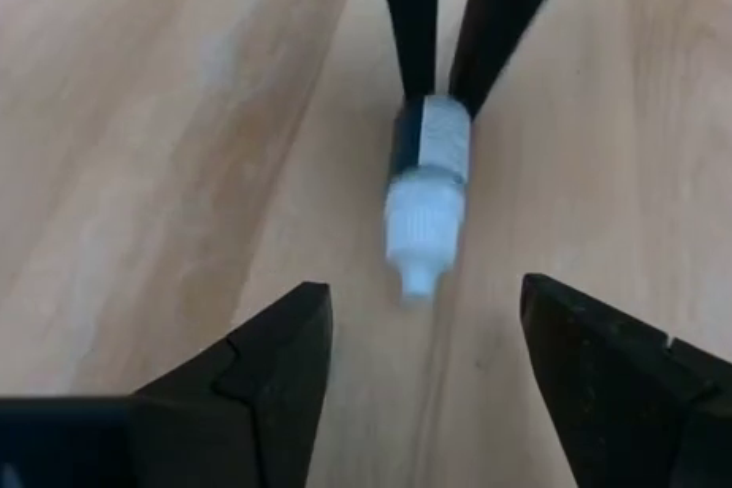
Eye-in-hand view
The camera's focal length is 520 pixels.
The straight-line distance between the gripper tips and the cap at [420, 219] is 0.6 inches.
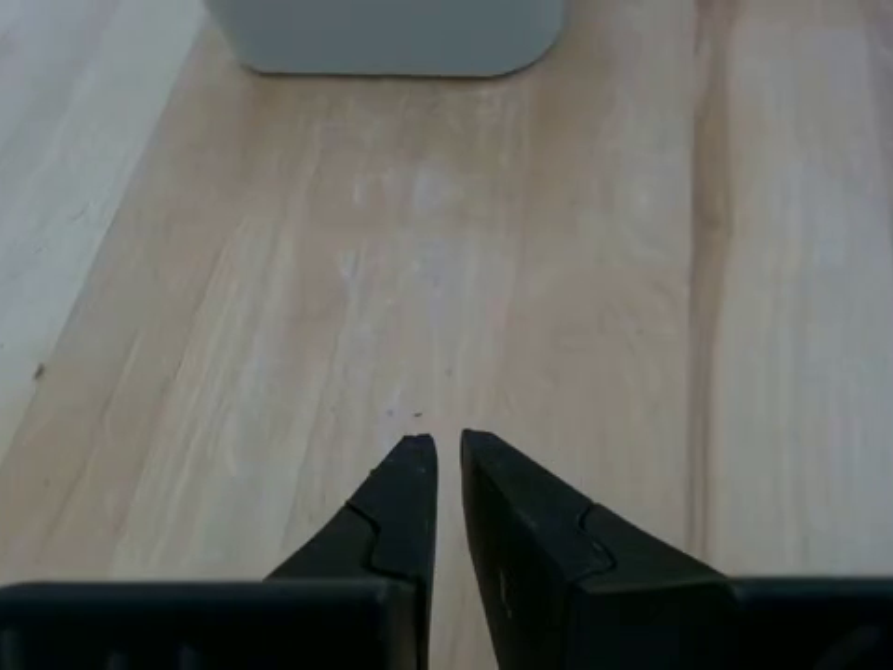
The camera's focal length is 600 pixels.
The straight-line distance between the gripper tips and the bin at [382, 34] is 5.8 inches.
